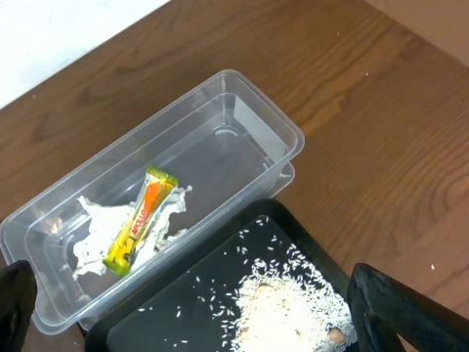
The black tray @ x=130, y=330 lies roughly 0.32 m from the fingertips.
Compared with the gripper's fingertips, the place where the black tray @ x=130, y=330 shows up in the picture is lower.
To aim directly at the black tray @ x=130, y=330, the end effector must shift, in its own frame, down.
